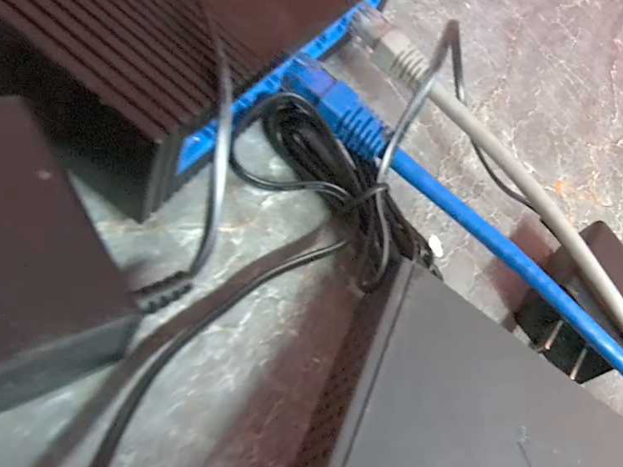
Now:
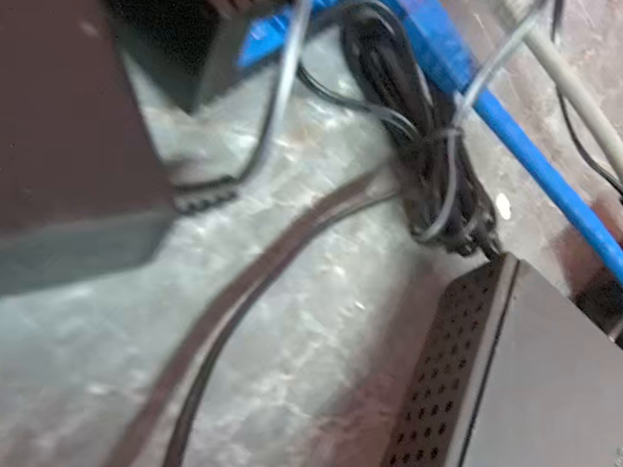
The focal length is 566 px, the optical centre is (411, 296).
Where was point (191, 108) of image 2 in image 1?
[141, 218]
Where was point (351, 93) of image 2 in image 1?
[282, 173]
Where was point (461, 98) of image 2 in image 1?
[380, 161]
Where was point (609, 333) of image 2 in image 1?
[539, 343]
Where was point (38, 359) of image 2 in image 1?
[35, 461]
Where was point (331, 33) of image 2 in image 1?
[256, 125]
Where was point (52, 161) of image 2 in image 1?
[29, 292]
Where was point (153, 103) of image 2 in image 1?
[106, 219]
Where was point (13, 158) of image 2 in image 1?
out of view
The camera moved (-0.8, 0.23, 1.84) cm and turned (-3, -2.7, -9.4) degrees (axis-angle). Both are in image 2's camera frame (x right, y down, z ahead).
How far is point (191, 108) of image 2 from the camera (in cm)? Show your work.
Same point in image 1: (141, 218)
Lens distortion: small, but non-square pixels can throw off triangulation
Depth by eye ≈ 11.9 cm
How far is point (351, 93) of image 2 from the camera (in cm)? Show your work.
Same point in image 1: (282, 173)
Lens distortion: small, but non-square pixels can throw off triangulation
Depth by eye ≈ 15.5 cm
